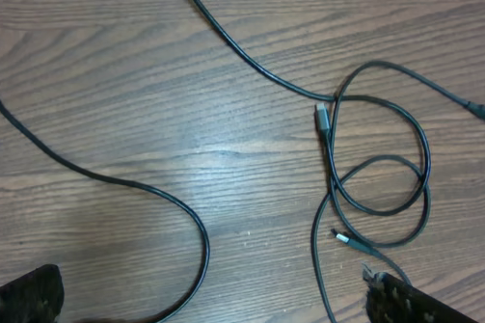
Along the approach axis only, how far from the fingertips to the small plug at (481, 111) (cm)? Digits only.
26
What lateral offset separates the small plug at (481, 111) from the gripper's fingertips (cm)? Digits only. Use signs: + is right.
+28
